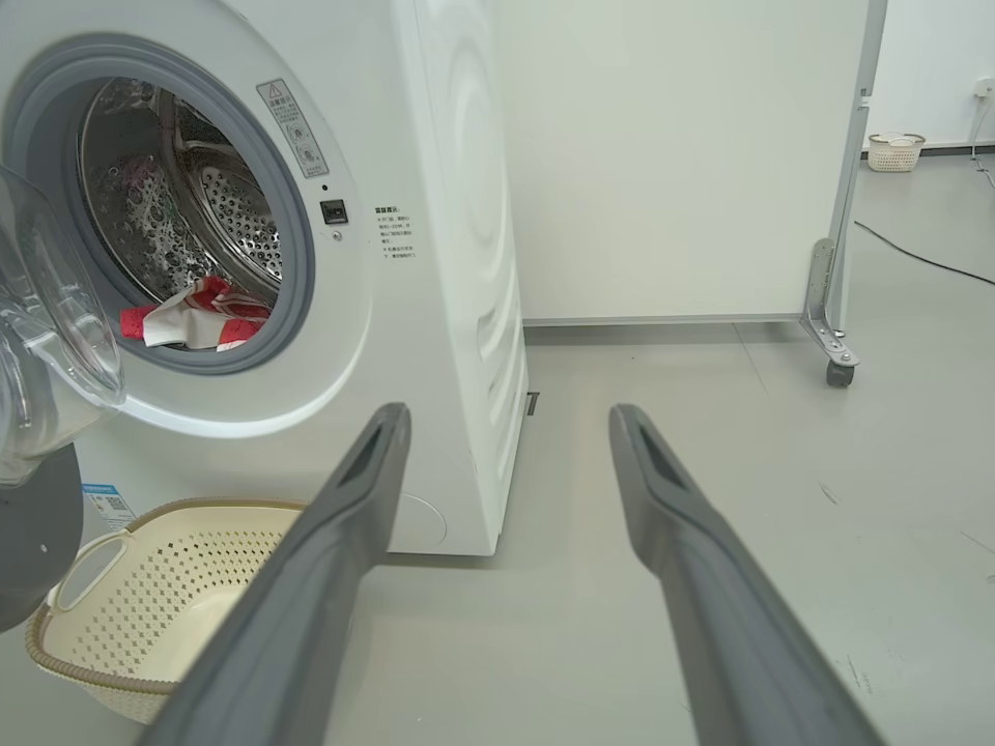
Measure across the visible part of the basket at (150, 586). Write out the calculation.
Real size ≈ 22.9 cm
Endpoints: (80, 685), (212, 500)
Size in the image = √((212 − 80)² + (685 − 500)²) = 227 px
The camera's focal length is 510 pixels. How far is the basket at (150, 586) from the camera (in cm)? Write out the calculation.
Distance = focal length × real size / size in the image = 510 × 22.9 / 227 = 51.4 cm
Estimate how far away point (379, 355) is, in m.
0.491
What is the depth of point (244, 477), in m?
0.614
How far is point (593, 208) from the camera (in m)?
0.930
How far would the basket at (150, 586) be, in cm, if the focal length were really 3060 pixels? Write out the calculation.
Distance = focal length × real size / size in the image = 3060 × 22.9 / 227 = 308.7 cm
